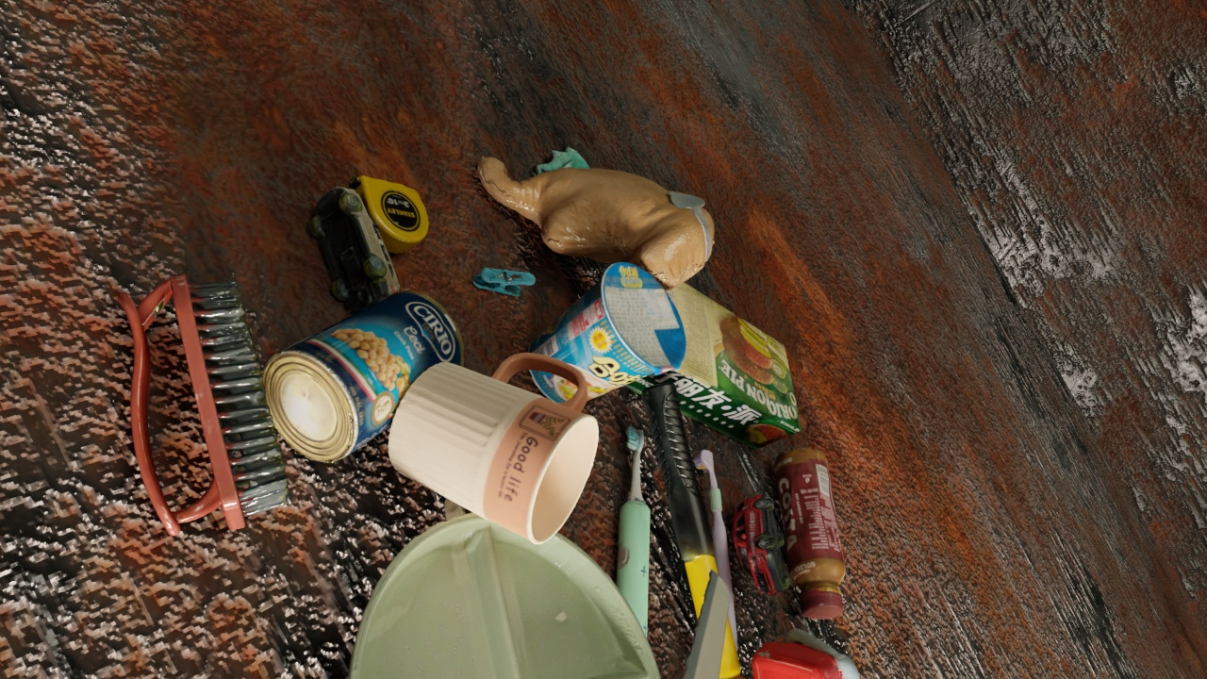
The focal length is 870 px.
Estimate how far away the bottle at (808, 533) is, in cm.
90.4
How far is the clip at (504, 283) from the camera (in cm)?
73.8
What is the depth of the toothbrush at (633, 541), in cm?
71.2
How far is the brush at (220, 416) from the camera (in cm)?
47.5
